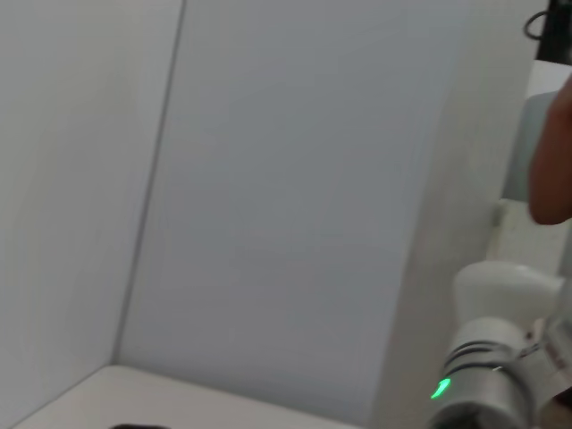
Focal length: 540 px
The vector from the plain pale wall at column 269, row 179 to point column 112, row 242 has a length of 234 mm.
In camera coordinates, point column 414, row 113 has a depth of 737 mm.
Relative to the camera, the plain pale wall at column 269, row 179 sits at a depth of 774 mm.
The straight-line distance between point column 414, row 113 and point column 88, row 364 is 561 mm.
